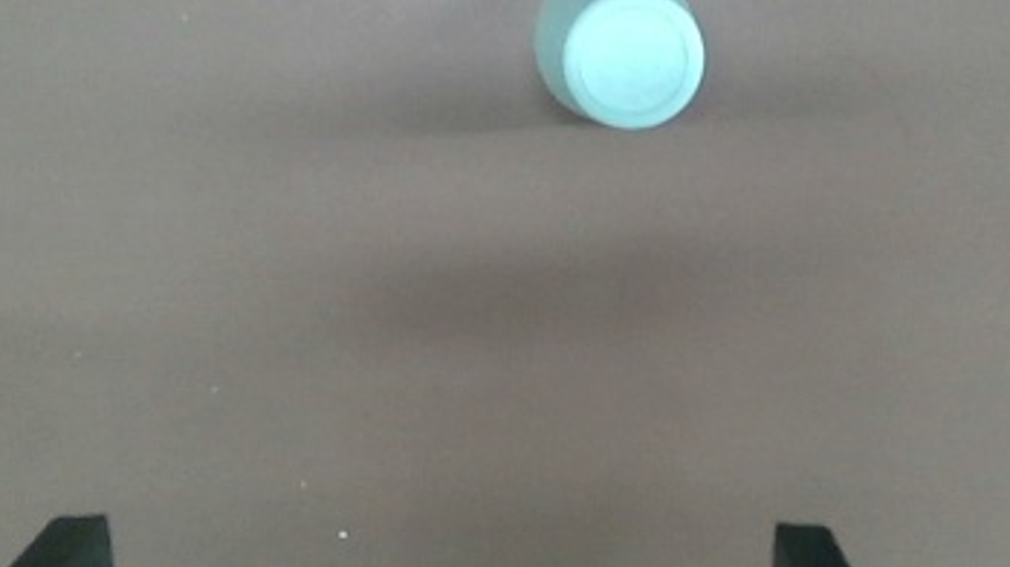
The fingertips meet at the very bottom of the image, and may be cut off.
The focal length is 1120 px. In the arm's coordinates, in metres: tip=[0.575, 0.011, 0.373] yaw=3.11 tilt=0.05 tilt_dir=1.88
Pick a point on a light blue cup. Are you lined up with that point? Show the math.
Light blue cup: pixel (620, 53)
Spot straight below the gripper: (484, 142)
Gap right in the picture ≈ 0.055 m
Gap up in the picture ≈ 0.049 m
Picture right, in the arm's axes = (cos(yaw), sin(yaw)) = (cos(3.11), sin(3.11)) = (-1.000, 0.032)
Picture up, in the arm's axes = (-sin(yaw), cos(yaw)) = (-0.032, -1.000)
Move = gap right × picture right + gap up × picture up = 0.055 × (-1.000, 0.032) + 0.049 × (-0.032, -1.000) = (-0.057, -0.047) m
Goal = tip + move = (0.575, 0.011) + (-0.057, -0.047) = (0.518, -0.036) m
Length of the move = √((-0.057)² + (-0.047)²) = 0.074 m
Lined up (within 0.02 m)? 0.074 ≥ 0.02, so no
